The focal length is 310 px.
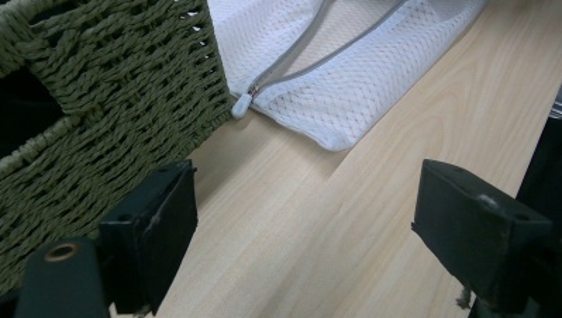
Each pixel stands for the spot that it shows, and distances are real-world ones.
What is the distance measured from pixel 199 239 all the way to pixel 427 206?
0.13m

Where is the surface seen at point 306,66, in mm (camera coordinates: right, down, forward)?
(21, -78, 256)

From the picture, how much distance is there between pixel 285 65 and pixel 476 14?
21.1 centimetres

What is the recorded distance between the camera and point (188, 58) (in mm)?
170

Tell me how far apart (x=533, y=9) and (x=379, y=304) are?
0.34 metres

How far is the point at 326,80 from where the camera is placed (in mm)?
244

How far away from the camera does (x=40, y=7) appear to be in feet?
0.34

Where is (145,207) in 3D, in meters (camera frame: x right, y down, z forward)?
(-0.031, 0.011, 0.070)

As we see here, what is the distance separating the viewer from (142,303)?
0.07 m

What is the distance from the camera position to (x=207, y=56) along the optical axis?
185mm

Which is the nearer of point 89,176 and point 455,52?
point 89,176

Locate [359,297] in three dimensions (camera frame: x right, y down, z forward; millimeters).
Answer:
(41, 72, 159)

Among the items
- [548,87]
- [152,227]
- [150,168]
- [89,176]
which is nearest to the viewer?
[152,227]

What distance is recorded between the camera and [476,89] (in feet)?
0.80

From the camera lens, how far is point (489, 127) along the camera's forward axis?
222 millimetres

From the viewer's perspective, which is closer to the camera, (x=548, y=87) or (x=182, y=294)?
(x=182, y=294)

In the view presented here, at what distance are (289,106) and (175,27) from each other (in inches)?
3.92

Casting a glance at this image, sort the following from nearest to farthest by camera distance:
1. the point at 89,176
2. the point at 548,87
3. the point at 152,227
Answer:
the point at 152,227
the point at 89,176
the point at 548,87

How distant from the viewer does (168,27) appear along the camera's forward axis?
0.494 ft

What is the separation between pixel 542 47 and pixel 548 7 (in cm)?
7.4

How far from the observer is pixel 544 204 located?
25.2 cm

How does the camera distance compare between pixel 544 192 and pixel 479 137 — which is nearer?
pixel 479 137

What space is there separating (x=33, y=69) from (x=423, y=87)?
0.813ft
